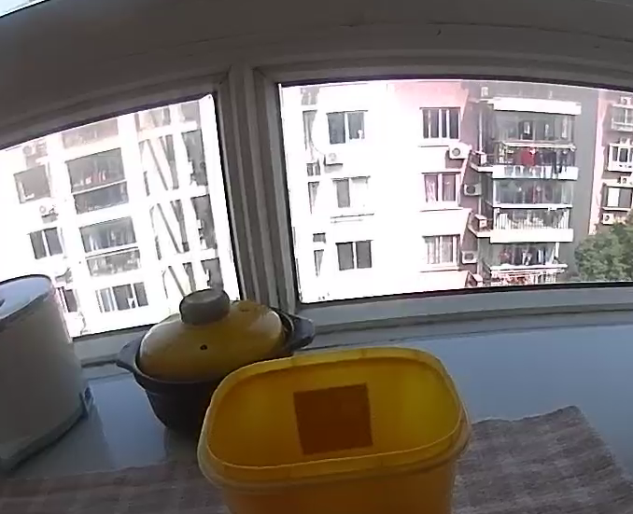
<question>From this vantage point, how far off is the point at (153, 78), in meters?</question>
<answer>I'd say 0.591 m.</answer>
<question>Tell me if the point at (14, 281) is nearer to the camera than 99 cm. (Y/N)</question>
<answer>Y</answer>
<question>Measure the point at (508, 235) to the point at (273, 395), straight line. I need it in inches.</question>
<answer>Best guess: 18.5 in.</answer>
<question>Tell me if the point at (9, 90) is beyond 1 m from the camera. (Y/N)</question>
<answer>N</answer>
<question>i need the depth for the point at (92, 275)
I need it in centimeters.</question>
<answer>The camera is 72.2 cm from the point at (92, 275).</answer>
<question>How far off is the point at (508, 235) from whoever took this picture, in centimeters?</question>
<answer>About 72.7 cm.</answer>
